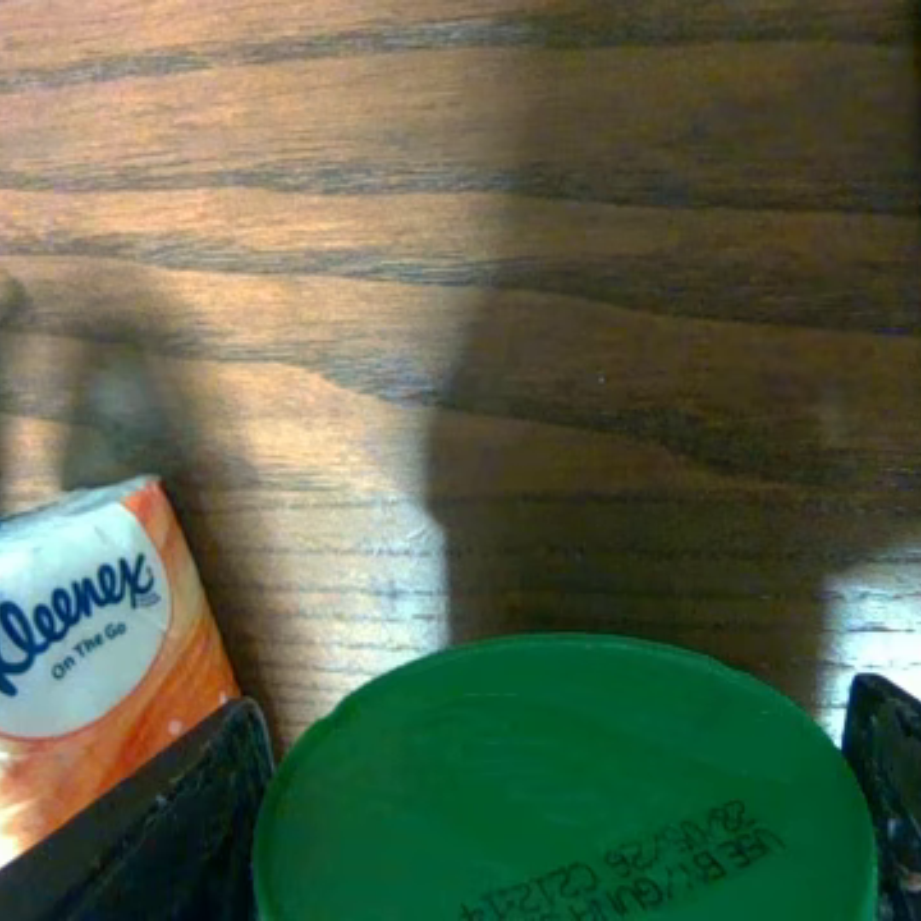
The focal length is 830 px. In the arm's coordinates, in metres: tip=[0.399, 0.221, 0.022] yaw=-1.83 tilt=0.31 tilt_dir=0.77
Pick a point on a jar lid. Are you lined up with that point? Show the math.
Jar lid: pixel (558, 766)
Spot straight below the gripper: (534, 761)
Offset right in the image ≈ 0.005 m
Offset up in the image ≈ 0.006 m
Image right, in the arm's axes = (cos(yaw), sin(yaw)) = (cos(-1.83), sin(-1.83)) = (-0.256, -0.967)
Image up, in the arm's axes = (-sin(yaw), cos(yaw)) = (0.967, -0.256)
Move = offset right * image right + offset up * image up = 0.005 * (-0.256, -0.967) + 0.006 * (0.967, -0.256) = (0.005, -0.006) m
New position = tip + move = (0.399, 0.221) + (0.005, -0.006) = (0.404, 0.215) m
Length of the move = sqrt(0.005^2 + (-0.006)^2) = 0.008 m
Lined up (within 0.02 m)? 0.008 < 0.02, so yes
